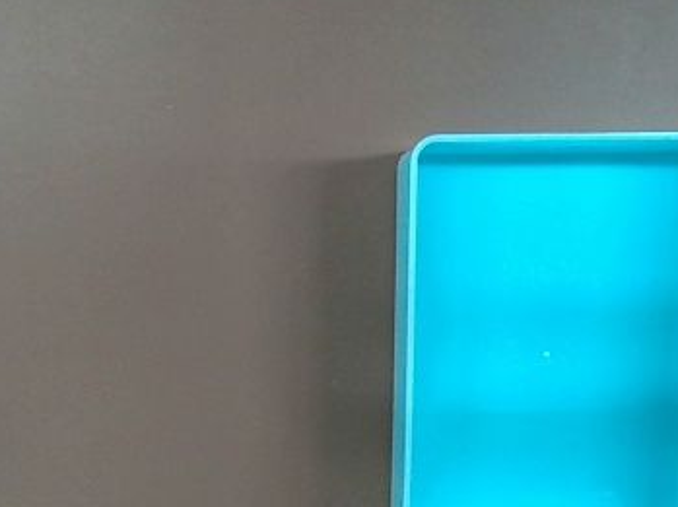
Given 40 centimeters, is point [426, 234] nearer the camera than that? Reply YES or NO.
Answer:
NO
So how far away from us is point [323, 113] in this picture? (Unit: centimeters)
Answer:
Depth: 52.0 centimeters.
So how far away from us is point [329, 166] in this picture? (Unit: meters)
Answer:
Maybe 0.526 meters.
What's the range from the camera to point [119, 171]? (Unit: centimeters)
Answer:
Around 51.3 centimeters.
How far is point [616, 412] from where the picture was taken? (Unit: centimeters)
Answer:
It's about 56.7 centimeters away.
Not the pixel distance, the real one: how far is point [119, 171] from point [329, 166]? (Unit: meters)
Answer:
~0.145 meters
